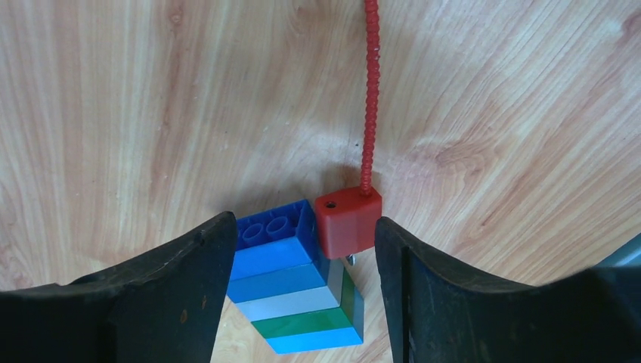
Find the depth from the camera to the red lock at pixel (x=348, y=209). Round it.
6 inches.
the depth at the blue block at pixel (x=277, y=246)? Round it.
7 inches.
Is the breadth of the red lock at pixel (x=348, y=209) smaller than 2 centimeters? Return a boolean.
False
